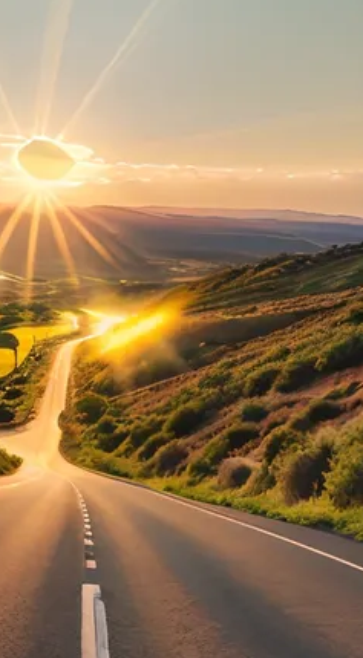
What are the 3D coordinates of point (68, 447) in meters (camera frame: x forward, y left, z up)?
(70.05, 9.55, -9.87)

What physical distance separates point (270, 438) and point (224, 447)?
618 cm

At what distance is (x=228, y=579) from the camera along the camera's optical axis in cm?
1152

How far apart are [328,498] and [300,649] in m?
13.6

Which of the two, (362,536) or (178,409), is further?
(178,409)

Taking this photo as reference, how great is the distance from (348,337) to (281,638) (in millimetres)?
30387

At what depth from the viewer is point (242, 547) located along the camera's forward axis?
14944mm

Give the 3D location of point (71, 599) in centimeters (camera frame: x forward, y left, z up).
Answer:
(984, 128, -310)

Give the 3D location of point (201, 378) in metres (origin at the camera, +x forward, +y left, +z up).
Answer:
(57.63, -1.33, -3.37)

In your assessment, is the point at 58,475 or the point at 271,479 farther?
the point at 58,475

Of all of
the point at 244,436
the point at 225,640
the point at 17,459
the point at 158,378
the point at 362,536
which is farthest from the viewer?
the point at 158,378

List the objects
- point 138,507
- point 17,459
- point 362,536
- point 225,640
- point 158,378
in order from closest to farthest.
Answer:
point 225,640 → point 362,536 → point 138,507 → point 17,459 → point 158,378

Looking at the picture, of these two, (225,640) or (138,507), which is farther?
(138,507)

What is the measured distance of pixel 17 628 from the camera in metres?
8.23

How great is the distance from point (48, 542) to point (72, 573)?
137 inches

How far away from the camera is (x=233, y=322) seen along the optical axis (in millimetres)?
73380

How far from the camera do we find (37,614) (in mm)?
8943

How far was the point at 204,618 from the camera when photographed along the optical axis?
8.94 metres

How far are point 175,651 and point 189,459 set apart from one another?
107ft

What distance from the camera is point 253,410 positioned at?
3813cm

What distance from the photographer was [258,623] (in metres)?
8.75

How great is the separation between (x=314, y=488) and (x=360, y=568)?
1075 cm

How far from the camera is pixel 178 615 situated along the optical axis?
9.15 meters
